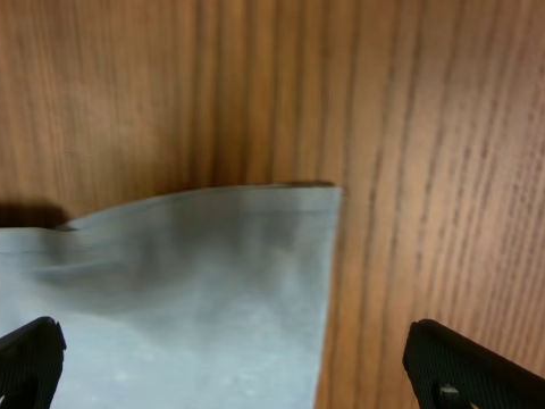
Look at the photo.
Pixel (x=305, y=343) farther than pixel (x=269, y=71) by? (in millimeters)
33 millimetres
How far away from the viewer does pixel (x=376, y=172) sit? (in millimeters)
139 millimetres
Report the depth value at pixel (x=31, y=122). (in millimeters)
121 millimetres
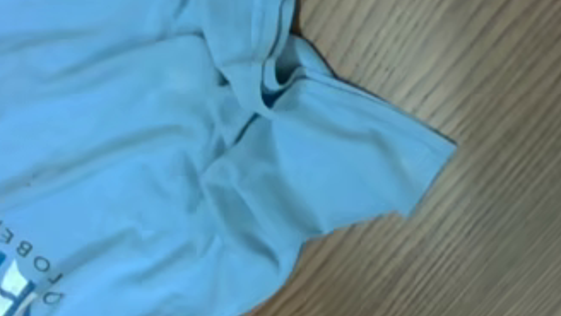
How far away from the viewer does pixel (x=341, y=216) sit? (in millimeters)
363 millimetres
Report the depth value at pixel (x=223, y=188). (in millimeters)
373 millimetres
